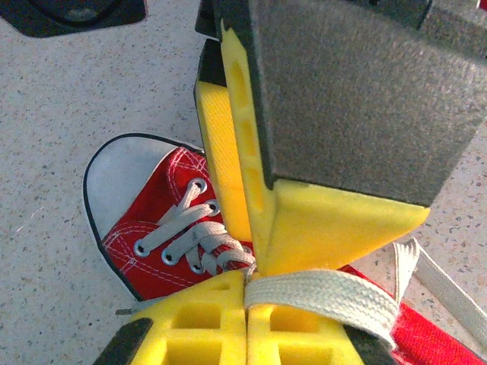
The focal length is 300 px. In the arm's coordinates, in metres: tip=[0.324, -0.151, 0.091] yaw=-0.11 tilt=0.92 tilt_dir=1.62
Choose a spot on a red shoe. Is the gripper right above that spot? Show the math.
Red shoe: pixel (170, 242)
Going straight down, the gripper lands at: (278, 302)
Offset right in the image ≈ -0.049 m
Offset up in the image ≈ 0.027 m
Image right, in the arm's axes = (cos(yaw), sin(yaw)) = (cos(-0.11), sin(-0.11)) = (0.994, -0.110)
Image up, in the arm's axes = (-sin(yaw), cos(yaw)) = (0.110, 0.994)
Move = offset right × image right + offset up × image up = -0.049 × (0.994, -0.110) + 0.027 × (0.110, 0.994) = (-0.046, 0.032) m
New position = tip + move = (0.324, -0.151) + (-0.046, 0.032) = (0.278, -0.119) m
Length of the move = √((-0.046)² + 0.032²) = 0.056 m
Lined up (within 0.02 m)? 0.056 ≥ 0.02, so no
